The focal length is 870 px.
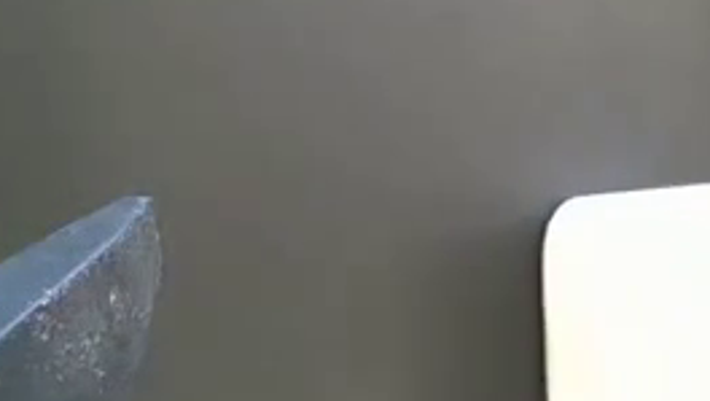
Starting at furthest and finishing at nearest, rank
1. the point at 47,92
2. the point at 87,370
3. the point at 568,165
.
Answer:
1. the point at 568,165
2. the point at 47,92
3. the point at 87,370

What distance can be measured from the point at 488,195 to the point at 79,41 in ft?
0.54

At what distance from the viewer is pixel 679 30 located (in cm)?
40.8

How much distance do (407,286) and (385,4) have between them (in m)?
0.10

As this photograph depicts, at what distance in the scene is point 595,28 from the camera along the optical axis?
373 mm

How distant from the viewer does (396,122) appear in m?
0.31

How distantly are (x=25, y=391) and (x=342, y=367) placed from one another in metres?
0.23

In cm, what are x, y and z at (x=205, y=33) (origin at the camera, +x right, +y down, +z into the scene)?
(-4.6, -5.2, 26.7)

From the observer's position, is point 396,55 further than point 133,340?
Yes

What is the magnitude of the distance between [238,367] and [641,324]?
0.14 m

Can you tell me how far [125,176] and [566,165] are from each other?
188 mm

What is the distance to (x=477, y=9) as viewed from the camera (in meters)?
0.33

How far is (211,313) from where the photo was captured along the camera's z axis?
0.887 feet

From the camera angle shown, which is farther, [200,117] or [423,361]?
[423,361]

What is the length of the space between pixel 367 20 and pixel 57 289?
234mm

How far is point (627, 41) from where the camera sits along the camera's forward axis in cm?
38.6

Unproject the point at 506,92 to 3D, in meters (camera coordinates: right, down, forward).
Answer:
(0.060, -0.043, 0.342)

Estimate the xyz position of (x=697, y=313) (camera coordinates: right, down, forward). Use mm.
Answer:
(121, 39, 309)

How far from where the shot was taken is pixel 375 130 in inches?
11.99

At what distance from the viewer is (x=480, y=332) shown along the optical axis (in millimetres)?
333

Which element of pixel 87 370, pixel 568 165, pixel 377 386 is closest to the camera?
pixel 87 370

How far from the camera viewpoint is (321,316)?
0.29 metres

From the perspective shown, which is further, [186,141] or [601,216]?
[601,216]
